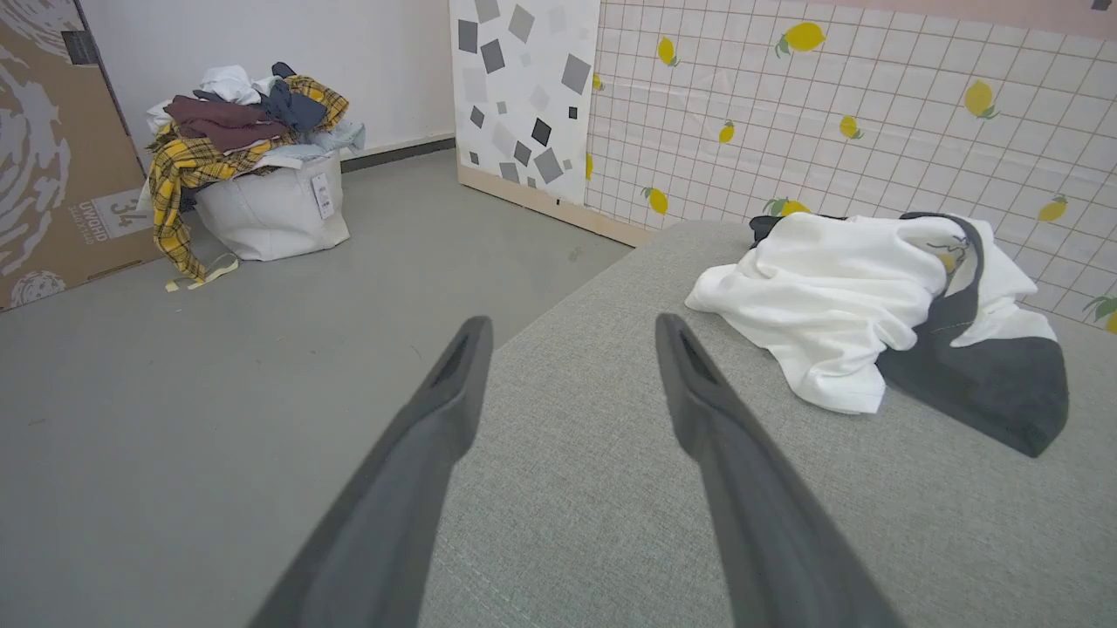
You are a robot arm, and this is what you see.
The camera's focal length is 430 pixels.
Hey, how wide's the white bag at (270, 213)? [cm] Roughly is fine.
I'd put it at 22 cm.
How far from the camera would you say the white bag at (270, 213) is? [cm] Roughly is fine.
It's about 104 cm away.
